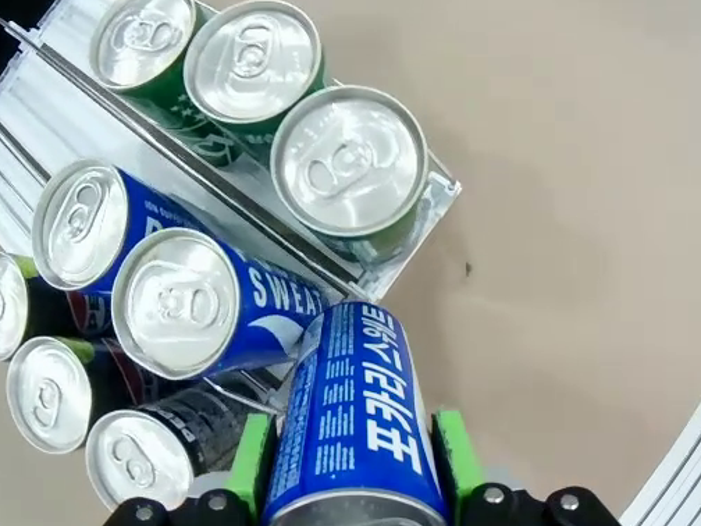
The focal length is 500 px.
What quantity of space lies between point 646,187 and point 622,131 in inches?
1.58

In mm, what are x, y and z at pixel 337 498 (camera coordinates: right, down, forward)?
(-3, 51, 100)

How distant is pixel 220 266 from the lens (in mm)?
155

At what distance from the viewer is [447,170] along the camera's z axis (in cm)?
30.1

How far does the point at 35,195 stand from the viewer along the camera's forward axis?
0.329m

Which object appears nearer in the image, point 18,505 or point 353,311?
point 353,311

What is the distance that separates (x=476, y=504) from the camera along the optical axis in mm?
97

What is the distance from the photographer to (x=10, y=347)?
192 millimetres

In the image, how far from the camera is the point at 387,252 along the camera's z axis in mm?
239

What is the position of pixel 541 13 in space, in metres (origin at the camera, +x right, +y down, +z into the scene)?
(0.133, -0.177, 0.305)

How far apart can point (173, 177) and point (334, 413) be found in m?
0.240

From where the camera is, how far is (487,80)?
0.998 feet

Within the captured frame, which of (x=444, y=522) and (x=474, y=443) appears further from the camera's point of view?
(x=474, y=443)

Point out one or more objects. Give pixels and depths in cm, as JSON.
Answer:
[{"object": "blue Pocari can", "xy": [352, 451], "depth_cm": 11.2}]

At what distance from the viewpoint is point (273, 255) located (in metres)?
0.303

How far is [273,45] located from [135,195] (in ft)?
0.245

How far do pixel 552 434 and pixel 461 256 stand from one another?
12.6 cm

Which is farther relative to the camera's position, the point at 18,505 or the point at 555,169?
the point at 18,505
